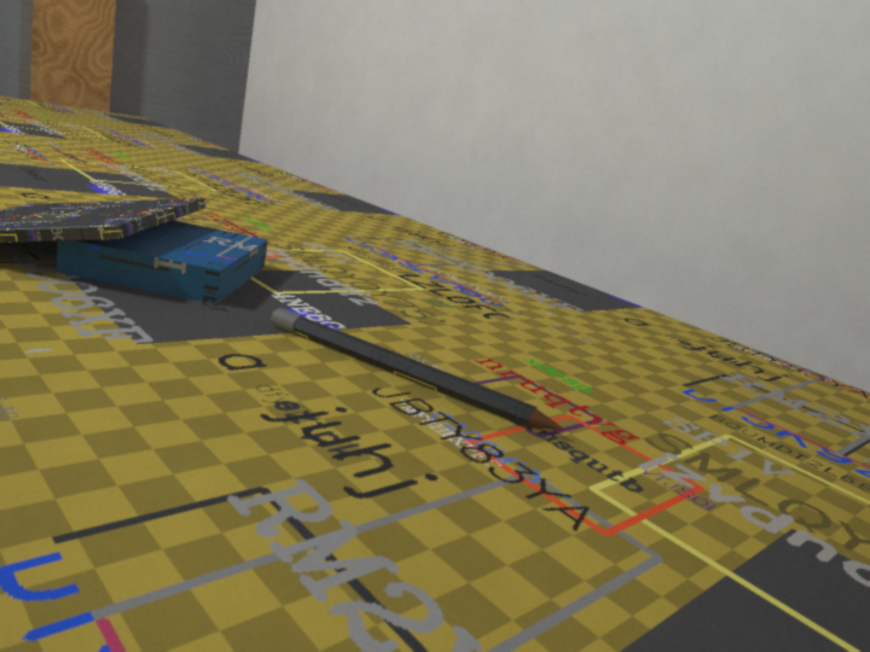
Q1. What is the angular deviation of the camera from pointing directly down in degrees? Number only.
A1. 73

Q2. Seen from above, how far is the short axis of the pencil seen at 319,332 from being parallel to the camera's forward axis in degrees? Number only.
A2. 28

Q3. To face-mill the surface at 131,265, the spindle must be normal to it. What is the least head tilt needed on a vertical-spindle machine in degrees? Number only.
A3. 90

